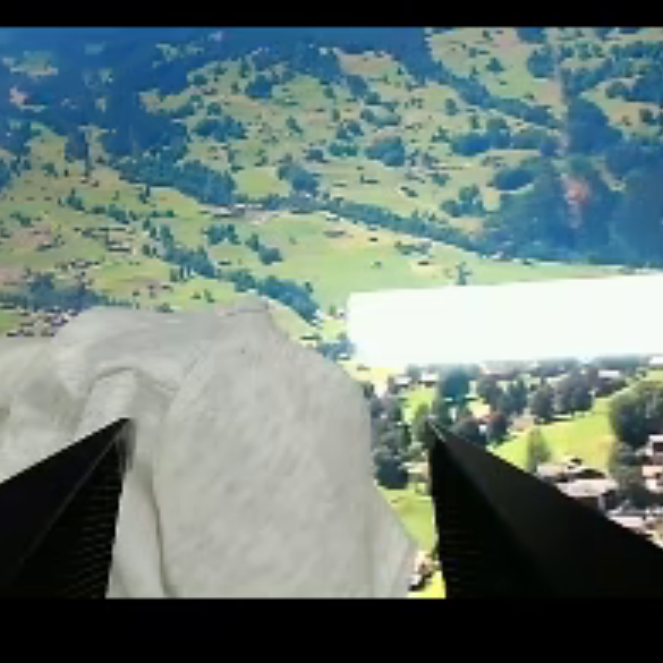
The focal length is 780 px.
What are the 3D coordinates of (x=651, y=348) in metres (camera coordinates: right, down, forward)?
(0.191, 0.011, 0.485)

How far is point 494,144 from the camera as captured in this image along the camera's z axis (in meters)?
0.551

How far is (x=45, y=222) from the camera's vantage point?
577mm

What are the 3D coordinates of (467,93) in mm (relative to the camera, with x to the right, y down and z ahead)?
(96, -169, 569)

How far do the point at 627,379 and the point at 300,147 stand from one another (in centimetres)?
27.2

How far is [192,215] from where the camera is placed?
0.562 metres

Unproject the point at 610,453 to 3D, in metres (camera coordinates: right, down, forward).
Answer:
(0.162, 0.072, 0.467)

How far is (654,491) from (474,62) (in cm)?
31.9

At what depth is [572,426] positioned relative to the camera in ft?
1.558

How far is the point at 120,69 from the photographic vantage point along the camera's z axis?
620 mm

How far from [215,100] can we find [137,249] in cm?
13.4

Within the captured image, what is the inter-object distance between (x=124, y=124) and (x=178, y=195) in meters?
0.084

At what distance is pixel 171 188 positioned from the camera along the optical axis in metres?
0.573

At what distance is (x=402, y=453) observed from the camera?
0.482 meters

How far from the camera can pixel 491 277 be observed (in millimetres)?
515

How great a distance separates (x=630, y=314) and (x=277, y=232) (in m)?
0.235

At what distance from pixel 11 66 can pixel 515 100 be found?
40.3 cm

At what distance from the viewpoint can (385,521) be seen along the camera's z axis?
1.472ft
